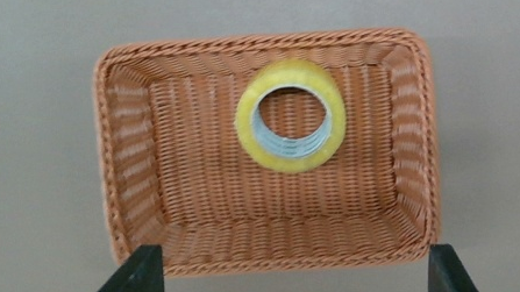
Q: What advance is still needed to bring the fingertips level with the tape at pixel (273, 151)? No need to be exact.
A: 289 mm
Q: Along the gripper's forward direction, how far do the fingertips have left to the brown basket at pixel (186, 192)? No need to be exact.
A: 321 mm
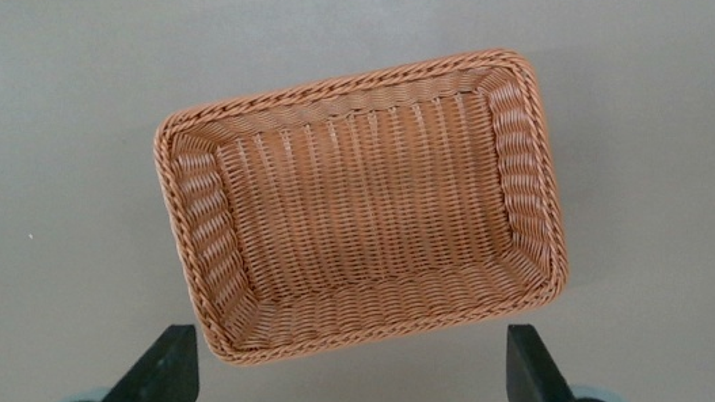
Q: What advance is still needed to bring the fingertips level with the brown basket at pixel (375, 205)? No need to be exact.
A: 333 mm
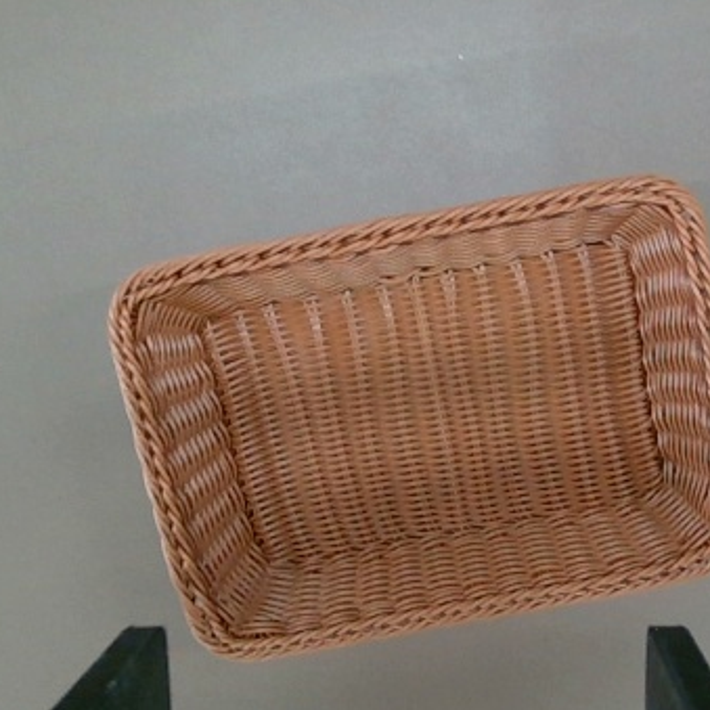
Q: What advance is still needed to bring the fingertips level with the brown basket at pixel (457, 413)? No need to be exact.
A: 332 mm
